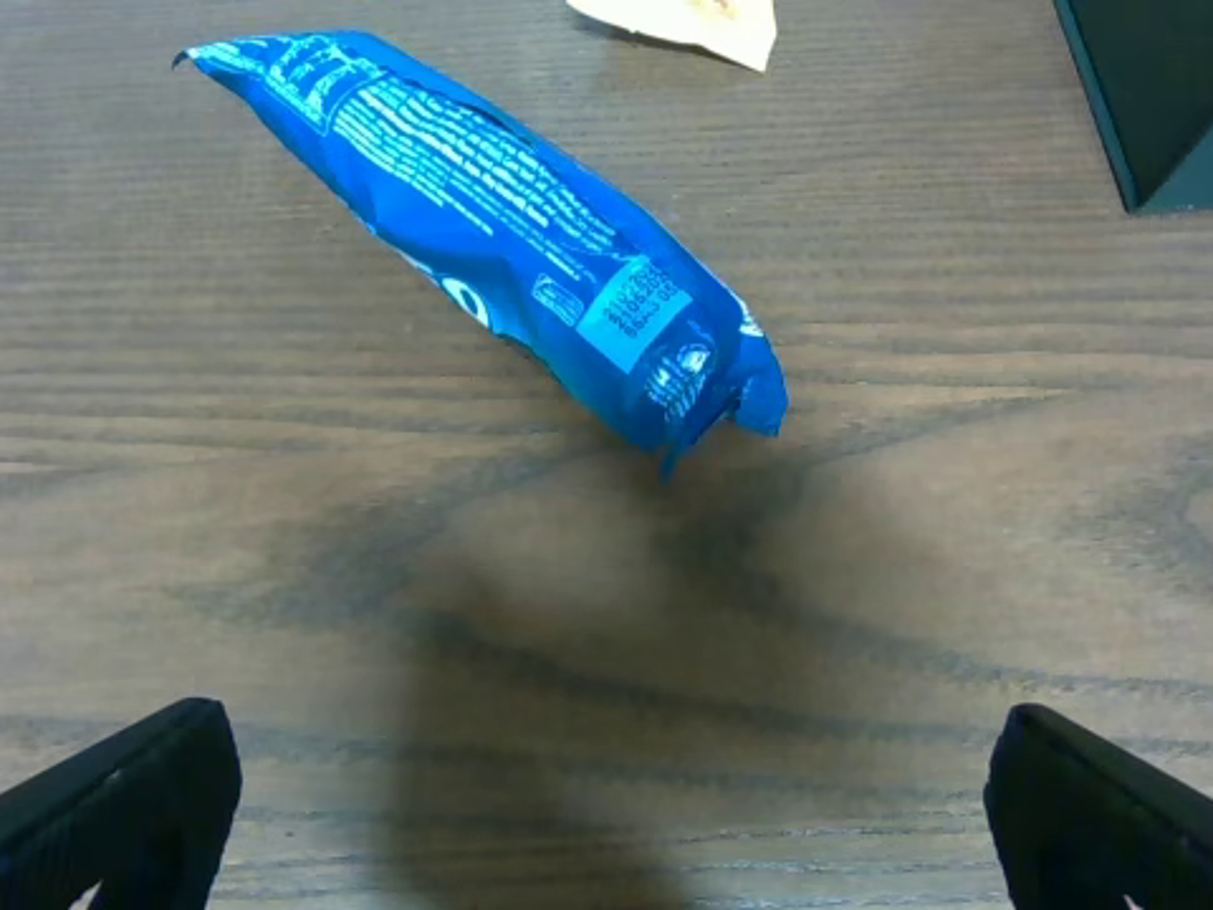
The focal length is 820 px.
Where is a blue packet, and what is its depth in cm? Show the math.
Position in the image: (499, 216)
Endpoints: (442, 286), (555, 147)
Span in the image = sqrt((555 - 442)^2 + (286 - 147)^2) = 179 px
True span: about 4.5 cm
Depth = focal length * true span / span in the image = 820 * 4.5 / 179 = 20.6 cm
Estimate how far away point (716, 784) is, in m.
0.18
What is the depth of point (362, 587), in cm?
20.2
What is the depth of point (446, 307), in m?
0.23
